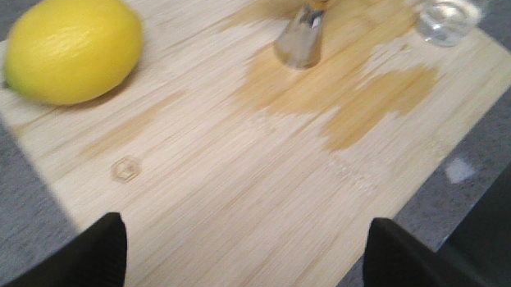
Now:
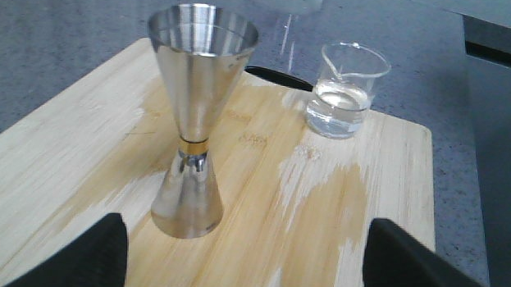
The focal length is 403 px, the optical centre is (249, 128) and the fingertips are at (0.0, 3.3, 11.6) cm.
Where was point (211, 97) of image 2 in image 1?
out of view
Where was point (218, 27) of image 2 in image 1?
out of view
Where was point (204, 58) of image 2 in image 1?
out of view
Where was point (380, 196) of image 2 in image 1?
[441, 96]
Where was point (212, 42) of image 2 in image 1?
out of view
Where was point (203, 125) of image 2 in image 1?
out of view
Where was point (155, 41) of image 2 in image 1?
out of view
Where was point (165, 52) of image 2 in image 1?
out of view
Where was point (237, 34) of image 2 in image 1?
out of view
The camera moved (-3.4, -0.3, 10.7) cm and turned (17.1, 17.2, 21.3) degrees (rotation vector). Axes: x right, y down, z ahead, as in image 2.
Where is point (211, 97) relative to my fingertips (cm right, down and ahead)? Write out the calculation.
Same point in image 1: out of view, so can't triangulate
Depth ≈ 17.0 cm
Right of the camera = (x - centre x) * depth / focal length = (211 - 249) * 17.0 / 403 = -1.6 cm
Down from the camera = (y - centre y) * depth / focal length = (97 - 128) * 17.0 / 403 = -1.3 cm
From the fingertips = (right, down, depth) - fingertips = (-1.6, -1.3, 17.0) - (0.0, 3.3, 11.6) = (-1.6, -4.6, 5.4) cm
If I closed now, would that point be between the fingertips? no
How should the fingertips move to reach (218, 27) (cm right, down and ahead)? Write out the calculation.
Same point in image 1: out of view, so can't triangulate
Depth ≈ 17.6 cm
Right of the camera = (x - centre x) * depth / focal length = (218 - 249) * 17.6 / 403 = -1.4 cm
Down from the camera = (y - centre y) * depth / focal length = (27 - 128) * 17.6 / 403 = -4.4 cm
From the fingertips = (right, down, depth) - fingertips = (-1.4, -4.4, 17.6) - (0.0, 3.3, 11.6) = (-1.4, -7.7, 6.0) cm
If I closed now, would that point be between the fingertips? no
